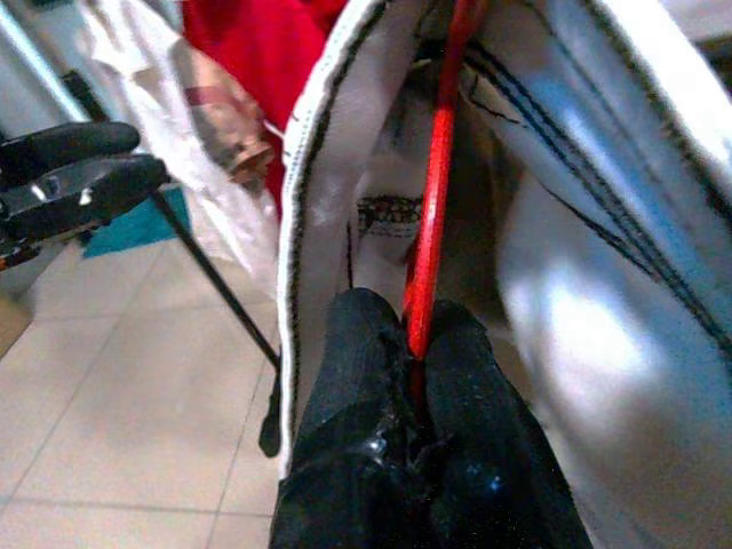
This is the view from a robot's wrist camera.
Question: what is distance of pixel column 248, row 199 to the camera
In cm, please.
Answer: 62.8 centimeters

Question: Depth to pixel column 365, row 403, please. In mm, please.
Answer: 61 millimeters

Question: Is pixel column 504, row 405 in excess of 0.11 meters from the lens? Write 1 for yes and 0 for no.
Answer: 0

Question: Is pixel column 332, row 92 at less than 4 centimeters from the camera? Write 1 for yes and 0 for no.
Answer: 0

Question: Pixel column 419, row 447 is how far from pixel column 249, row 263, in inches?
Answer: 27.6 inches

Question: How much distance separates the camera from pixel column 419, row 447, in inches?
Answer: 2.4 inches

